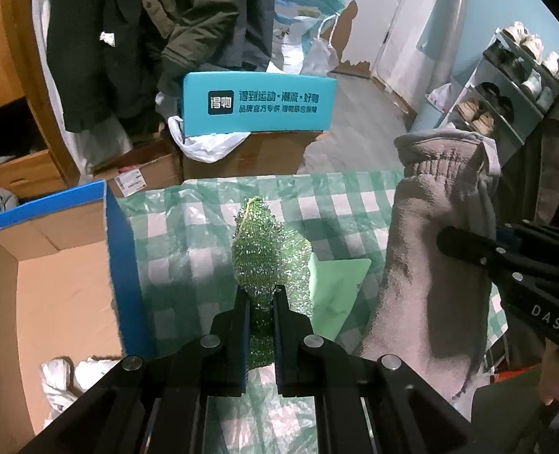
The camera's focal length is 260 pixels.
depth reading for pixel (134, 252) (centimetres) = 28.7
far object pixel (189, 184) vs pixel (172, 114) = pixel (172, 114)
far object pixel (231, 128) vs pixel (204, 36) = pixel (231, 128)
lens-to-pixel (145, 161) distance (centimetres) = 63.3
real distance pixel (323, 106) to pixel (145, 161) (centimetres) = 50.3
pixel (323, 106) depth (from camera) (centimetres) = 53.9
